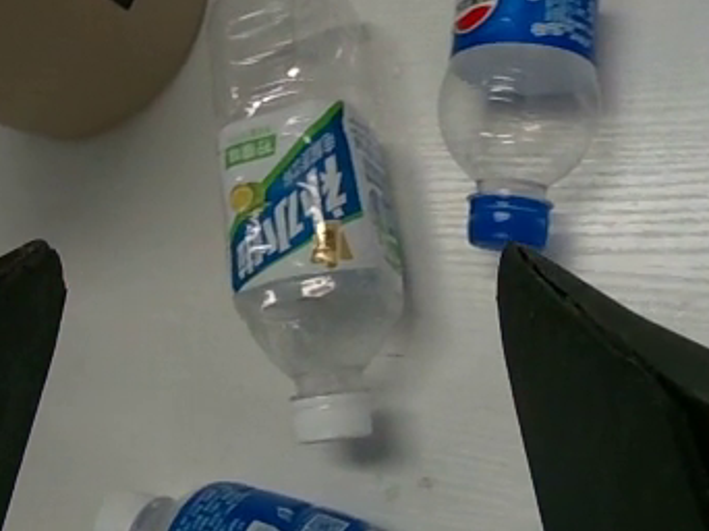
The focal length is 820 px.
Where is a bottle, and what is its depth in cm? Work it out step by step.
Pixel: (305, 189)
Opposite edges: (226, 213), (391, 197)
Size in the image = √((391 - 226)² + (213 - 197)²) = 166 px
Real size ≈ 6.8 cm
Distance from the camera = focal length · real size / size in the image = 820 · 6.8 / 166 = 33.6 cm
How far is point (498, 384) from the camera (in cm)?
32.8
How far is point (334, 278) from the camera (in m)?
0.305
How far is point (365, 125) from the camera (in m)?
0.347
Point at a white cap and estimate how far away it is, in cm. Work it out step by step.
Pixel: (338, 415)
Opposite edges: (295, 421), (369, 412)
Size in the image = √((369 - 295)² + (421 - 412)²) = 75 px
Real size ≈ 2.9 cm
Distance from the camera = focal length · real size / size in the image = 820 · 2.9 / 75 = 31.7 cm
